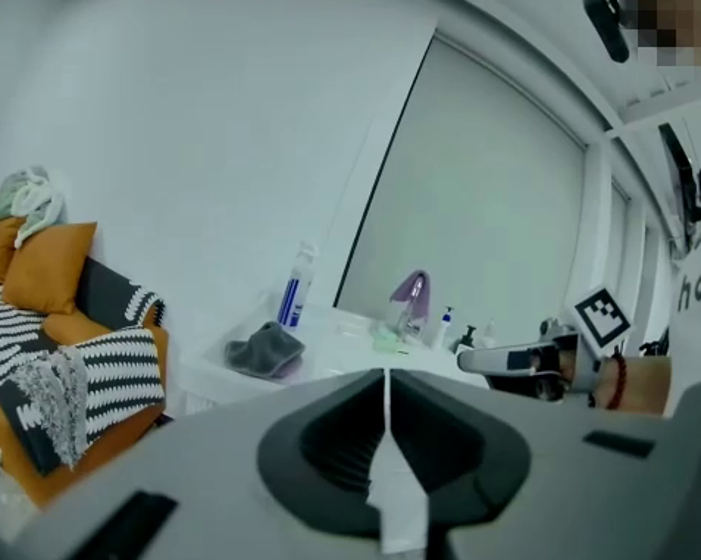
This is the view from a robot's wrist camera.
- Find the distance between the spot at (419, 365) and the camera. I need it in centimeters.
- about 72.3 cm
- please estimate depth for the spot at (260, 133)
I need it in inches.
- about 28.5 in
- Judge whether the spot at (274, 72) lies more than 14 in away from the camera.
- yes
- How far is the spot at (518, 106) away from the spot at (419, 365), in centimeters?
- about 171.2 cm
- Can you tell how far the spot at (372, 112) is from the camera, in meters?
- about 0.747 m
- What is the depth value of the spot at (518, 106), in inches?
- about 37.8 in
